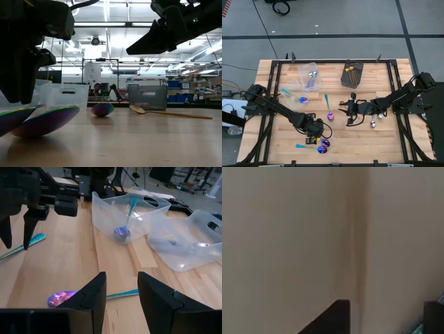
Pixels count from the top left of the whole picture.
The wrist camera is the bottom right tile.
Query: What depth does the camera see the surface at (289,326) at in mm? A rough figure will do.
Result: approx. 133 mm
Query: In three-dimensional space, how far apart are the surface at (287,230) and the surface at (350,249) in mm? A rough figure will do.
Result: approx. 23 mm
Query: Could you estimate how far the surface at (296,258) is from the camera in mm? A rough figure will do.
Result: approx. 130 mm
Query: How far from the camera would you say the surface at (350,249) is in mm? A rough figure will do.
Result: approx. 130 mm
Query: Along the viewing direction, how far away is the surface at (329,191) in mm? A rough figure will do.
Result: approx. 127 mm
